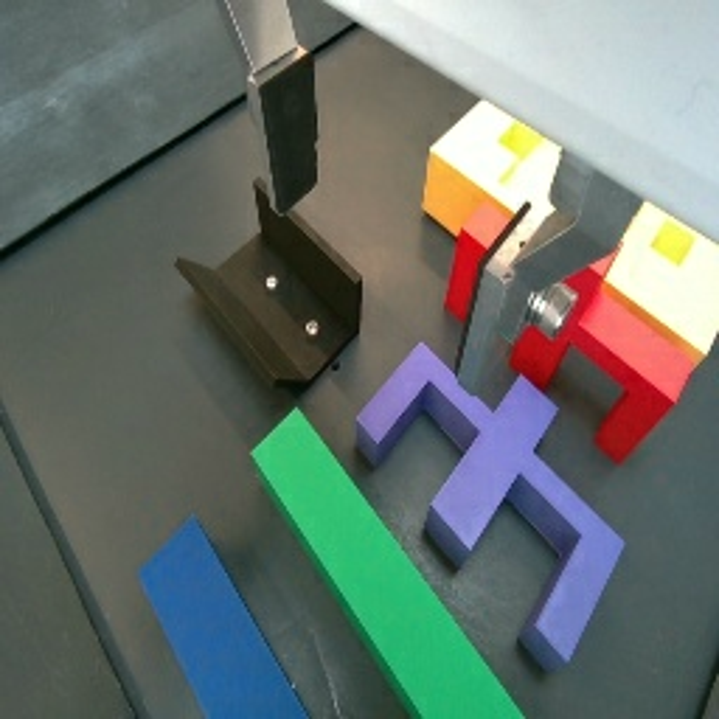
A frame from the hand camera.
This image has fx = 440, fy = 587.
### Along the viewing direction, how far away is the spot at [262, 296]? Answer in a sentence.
Along the camera's viewing axis, the spot at [262, 296] is 14.2 in out.

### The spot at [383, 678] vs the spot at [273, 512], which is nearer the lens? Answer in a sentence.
The spot at [383, 678] and the spot at [273, 512] differ in depth, and the closer of them is the spot at [383, 678].

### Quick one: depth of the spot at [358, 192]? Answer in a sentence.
Seen from the camera, the spot at [358, 192] lies at a depth of 16.8 in.

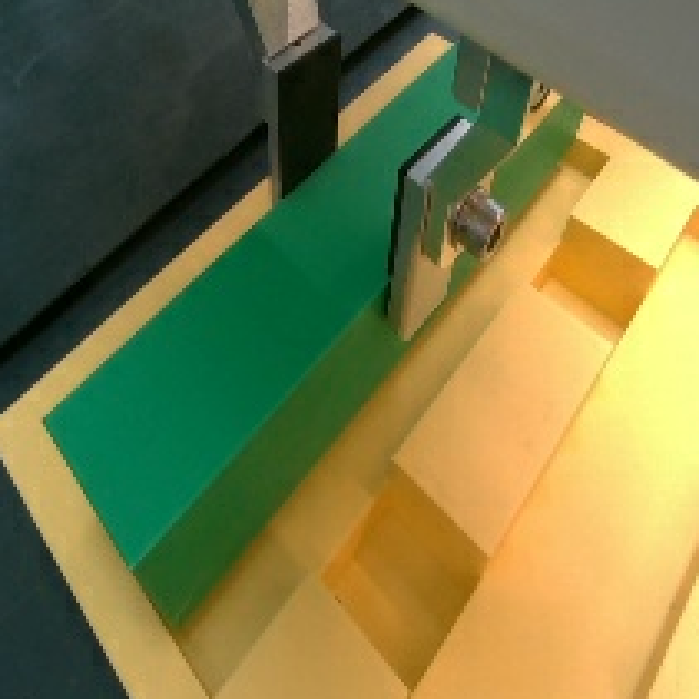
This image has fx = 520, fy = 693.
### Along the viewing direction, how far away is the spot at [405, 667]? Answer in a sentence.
Along the camera's viewing axis, the spot at [405, 667] is 5.8 in out.

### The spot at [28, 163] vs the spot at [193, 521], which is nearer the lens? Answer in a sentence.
The spot at [28, 163] and the spot at [193, 521] differ in depth, and the closer of them is the spot at [193, 521].

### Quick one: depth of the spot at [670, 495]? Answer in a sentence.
Seen from the camera, the spot at [670, 495] lies at a depth of 6.1 in.

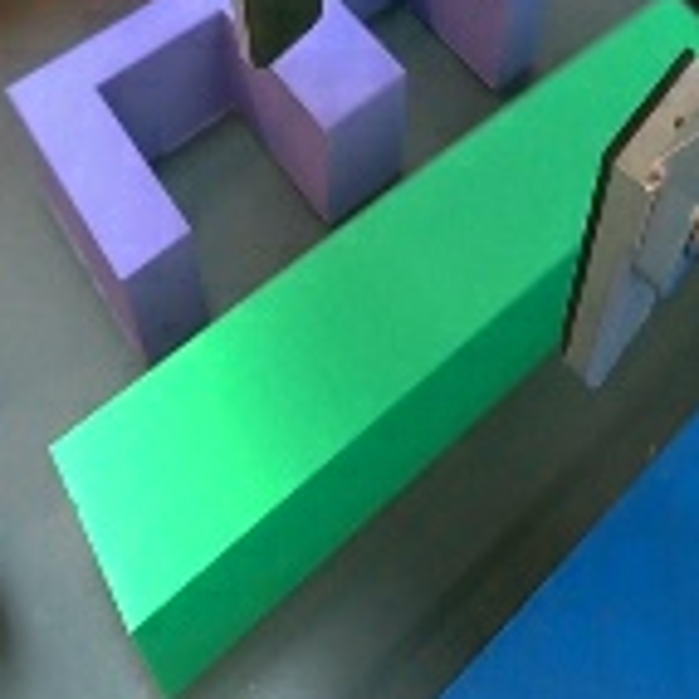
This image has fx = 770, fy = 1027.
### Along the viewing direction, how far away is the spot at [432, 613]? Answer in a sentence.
Along the camera's viewing axis, the spot at [432, 613] is 7.2 in out.

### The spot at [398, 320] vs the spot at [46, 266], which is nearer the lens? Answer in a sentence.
The spot at [398, 320] and the spot at [46, 266] differ in depth, and the closer of them is the spot at [398, 320].

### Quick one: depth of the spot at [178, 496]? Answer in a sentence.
Seen from the camera, the spot at [178, 496] lies at a depth of 6.1 in.

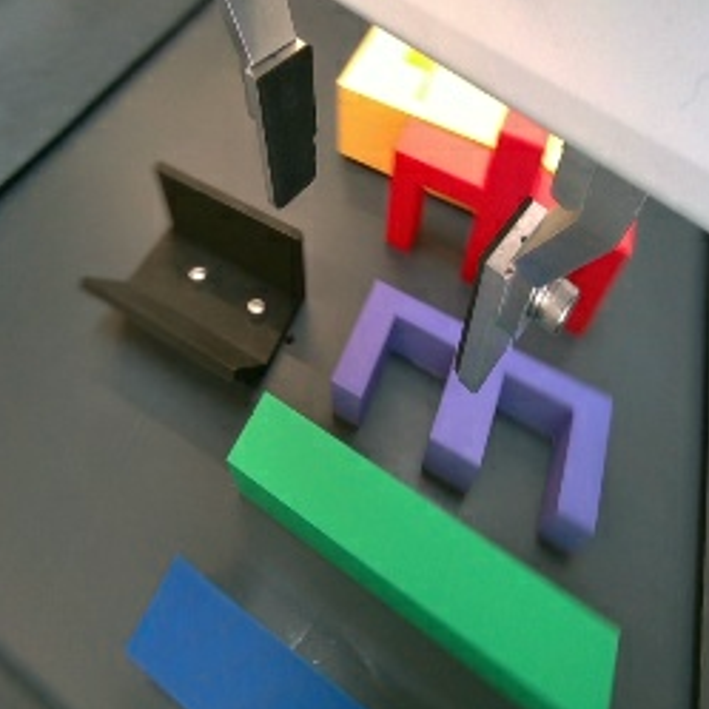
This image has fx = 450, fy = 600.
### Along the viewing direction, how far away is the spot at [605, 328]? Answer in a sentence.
Along the camera's viewing axis, the spot at [605, 328] is 12.9 in out.

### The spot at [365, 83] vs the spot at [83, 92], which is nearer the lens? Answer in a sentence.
The spot at [365, 83] and the spot at [83, 92] differ in depth, and the closer of them is the spot at [365, 83].

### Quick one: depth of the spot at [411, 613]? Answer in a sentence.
Seen from the camera, the spot at [411, 613] lies at a depth of 9.0 in.

